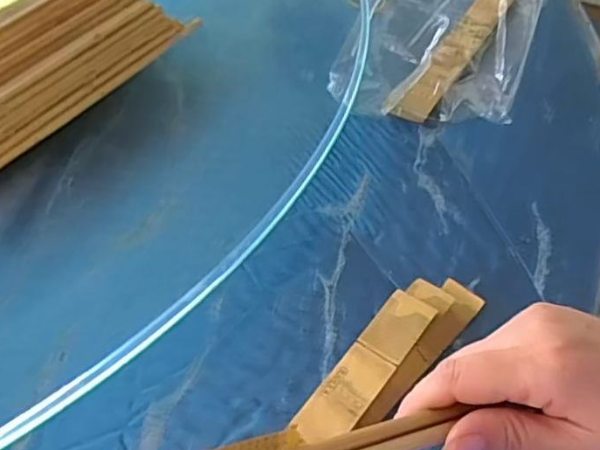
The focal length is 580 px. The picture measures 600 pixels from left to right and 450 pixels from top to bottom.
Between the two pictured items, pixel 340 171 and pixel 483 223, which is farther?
pixel 340 171

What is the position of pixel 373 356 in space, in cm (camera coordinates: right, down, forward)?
(4.5, 7.8, 33.9)

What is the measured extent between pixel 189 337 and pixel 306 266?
8.9cm

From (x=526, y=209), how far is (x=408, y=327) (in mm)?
149

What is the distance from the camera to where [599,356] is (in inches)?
8.46

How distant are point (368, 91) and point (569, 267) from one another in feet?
0.786

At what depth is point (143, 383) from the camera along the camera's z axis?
0.374 meters

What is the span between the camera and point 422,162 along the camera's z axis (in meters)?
0.466

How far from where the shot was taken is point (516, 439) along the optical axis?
21.8 cm

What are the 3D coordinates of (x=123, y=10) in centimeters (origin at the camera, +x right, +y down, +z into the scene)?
(-14.4, -18.1, 53.6)

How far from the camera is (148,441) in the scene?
1.151 ft

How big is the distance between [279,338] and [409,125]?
0.221m

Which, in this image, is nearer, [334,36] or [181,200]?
[181,200]

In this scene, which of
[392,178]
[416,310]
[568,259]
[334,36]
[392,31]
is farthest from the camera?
[334,36]

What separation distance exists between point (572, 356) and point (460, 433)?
5.4 centimetres

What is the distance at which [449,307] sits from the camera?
14.07 inches

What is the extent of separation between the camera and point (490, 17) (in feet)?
1.862

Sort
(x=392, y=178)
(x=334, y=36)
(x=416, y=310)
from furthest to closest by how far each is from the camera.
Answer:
(x=334, y=36) → (x=392, y=178) → (x=416, y=310)

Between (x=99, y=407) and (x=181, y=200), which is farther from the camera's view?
(x=181, y=200)

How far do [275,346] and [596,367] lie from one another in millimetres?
211

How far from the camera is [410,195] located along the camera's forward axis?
44.5 centimetres

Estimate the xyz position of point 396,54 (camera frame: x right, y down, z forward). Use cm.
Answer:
(9.4, -16.2, 54.8)

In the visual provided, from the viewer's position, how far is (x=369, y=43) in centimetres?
55.5
